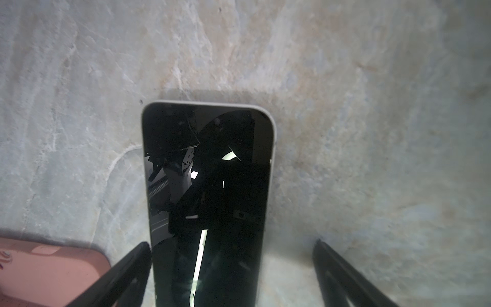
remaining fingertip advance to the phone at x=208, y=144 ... 18 mm.
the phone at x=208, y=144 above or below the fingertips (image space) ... Above.
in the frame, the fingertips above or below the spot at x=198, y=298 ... Above.
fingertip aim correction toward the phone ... Left 11 mm / up 53 mm.
